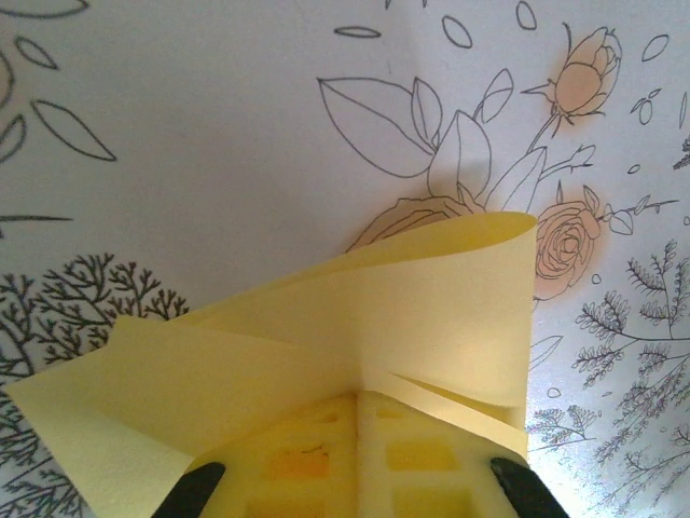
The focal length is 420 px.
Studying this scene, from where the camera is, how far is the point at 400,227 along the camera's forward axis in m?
0.081

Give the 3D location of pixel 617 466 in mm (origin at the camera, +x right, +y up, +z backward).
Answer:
(106, -82, -165)

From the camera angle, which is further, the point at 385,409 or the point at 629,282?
the point at 629,282

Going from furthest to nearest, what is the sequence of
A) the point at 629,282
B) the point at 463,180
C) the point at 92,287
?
the point at 629,282 > the point at 463,180 > the point at 92,287

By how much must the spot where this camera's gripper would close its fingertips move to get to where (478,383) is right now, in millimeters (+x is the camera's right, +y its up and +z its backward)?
(29, 5, -7)

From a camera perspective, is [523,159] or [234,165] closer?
[234,165]

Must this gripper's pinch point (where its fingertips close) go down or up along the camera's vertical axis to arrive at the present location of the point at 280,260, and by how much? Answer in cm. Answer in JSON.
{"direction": "up", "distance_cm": 3.4}

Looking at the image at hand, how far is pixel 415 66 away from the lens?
71mm

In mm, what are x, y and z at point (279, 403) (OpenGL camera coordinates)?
(-14, -28, -82)

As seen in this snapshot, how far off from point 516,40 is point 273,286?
0.064 metres

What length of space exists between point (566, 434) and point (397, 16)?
0.137 meters

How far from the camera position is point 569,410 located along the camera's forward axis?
5.25 inches

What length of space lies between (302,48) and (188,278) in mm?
40

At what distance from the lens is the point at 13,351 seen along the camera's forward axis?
6.1cm

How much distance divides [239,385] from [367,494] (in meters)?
0.032

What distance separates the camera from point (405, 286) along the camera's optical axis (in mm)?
81

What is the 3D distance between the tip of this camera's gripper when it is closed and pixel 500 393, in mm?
39

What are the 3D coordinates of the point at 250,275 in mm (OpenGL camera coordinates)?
(-17, -3, -72)

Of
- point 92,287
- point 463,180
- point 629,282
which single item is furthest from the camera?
point 629,282

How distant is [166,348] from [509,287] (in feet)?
0.225

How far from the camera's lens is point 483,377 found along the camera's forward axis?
10.0cm

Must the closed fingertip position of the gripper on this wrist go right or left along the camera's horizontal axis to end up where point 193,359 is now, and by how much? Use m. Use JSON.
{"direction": "left", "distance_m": 0.028}

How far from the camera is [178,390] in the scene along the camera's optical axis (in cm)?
7.2

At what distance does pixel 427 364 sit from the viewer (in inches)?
3.61

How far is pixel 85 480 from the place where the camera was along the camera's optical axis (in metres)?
0.071

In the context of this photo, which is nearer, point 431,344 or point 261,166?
point 261,166
